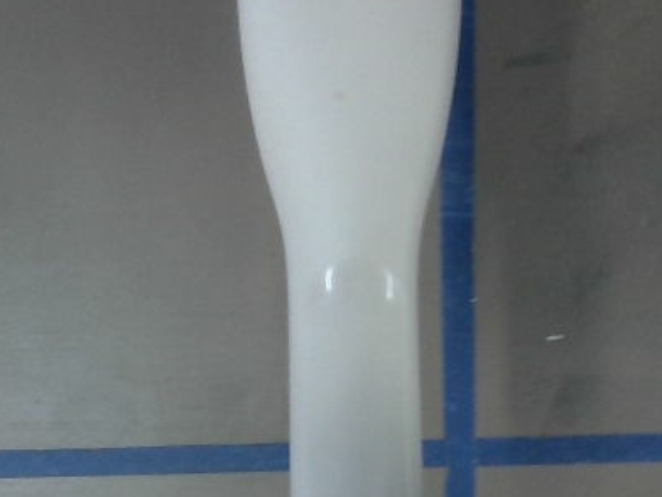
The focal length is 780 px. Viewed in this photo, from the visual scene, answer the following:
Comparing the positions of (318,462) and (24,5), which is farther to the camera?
(24,5)

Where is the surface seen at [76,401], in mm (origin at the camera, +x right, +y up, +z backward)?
(-81, -49, -244)

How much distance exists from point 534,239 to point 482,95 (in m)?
0.045

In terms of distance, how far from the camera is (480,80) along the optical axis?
227 mm

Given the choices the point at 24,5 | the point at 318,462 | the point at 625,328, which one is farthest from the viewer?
the point at 625,328

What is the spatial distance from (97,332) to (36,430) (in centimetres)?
4.0

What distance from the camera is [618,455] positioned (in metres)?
0.249

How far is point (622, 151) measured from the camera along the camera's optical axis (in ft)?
0.758

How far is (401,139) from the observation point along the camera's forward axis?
14.4 centimetres

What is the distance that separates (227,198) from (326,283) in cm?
9.7

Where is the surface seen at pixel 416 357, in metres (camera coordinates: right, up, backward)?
(0.016, -0.020, -0.146)

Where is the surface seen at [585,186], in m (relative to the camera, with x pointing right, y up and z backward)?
(0.073, 0.018, -0.233)

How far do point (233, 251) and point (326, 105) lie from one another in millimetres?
101

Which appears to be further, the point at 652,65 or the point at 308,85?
the point at 652,65

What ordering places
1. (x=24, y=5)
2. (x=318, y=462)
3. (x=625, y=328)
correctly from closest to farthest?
(x=318, y=462) → (x=24, y=5) → (x=625, y=328)

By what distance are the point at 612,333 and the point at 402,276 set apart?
0.123 metres

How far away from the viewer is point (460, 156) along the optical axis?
23.1 centimetres

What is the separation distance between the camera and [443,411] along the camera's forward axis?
246mm

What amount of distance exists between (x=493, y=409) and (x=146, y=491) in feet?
0.378

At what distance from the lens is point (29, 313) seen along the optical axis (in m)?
0.238

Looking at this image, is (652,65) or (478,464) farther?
(478,464)

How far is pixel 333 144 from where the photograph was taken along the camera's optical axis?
0.466ft

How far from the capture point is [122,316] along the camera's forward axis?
9.39 inches
